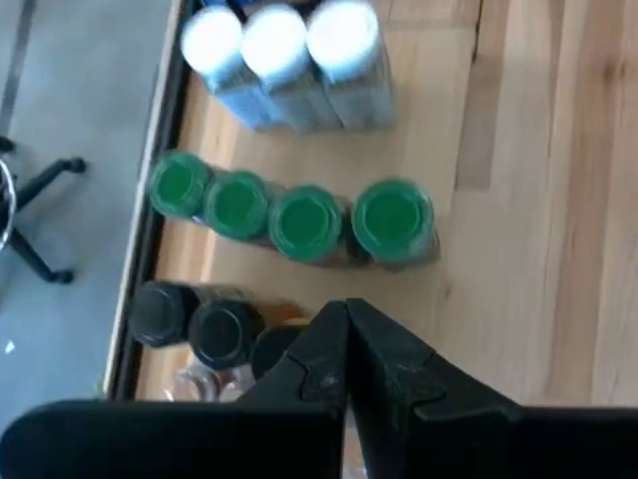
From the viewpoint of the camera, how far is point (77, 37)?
5.342 ft

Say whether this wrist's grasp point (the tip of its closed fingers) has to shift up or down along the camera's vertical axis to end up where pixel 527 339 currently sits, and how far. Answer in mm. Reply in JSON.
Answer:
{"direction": "down", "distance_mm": 60}

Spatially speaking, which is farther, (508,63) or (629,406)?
(508,63)

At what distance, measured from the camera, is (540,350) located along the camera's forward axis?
1.124 ft

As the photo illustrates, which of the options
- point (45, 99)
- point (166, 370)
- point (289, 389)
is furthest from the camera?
point (45, 99)

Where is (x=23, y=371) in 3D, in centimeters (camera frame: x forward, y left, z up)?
(147.4, 105.5, -47.2)

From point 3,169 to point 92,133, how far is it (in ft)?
1.03

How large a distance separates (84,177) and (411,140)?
1.49 m

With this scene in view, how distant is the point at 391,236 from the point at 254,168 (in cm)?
18.8

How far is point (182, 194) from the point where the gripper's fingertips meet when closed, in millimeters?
197

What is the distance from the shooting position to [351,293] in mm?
346

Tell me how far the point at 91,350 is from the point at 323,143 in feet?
4.49

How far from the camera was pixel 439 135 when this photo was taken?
345 mm

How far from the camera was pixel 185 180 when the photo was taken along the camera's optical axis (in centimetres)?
27.7

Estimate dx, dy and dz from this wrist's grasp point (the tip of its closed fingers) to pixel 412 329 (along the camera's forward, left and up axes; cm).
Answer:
(21.6, -6.4, -4.8)

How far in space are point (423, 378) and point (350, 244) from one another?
204 millimetres

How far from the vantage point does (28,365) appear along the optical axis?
4.823ft

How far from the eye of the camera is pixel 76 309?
1441mm

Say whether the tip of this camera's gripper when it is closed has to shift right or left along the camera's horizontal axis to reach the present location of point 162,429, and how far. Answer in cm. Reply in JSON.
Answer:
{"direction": "left", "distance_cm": 1.8}

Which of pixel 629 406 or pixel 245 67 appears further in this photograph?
pixel 629 406

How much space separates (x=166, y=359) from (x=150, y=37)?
1456 millimetres

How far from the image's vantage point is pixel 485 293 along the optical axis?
1.179 ft

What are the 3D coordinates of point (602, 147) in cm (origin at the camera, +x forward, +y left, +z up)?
(35.1, -22.6, 7.4)

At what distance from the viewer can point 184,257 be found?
445mm

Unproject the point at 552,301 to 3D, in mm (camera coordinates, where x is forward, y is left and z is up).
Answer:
(345, -184, -49)

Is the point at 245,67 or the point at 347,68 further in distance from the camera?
the point at 245,67

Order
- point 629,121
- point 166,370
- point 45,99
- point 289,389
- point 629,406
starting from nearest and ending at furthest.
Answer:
point 289,389, point 629,406, point 629,121, point 166,370, point 45,99
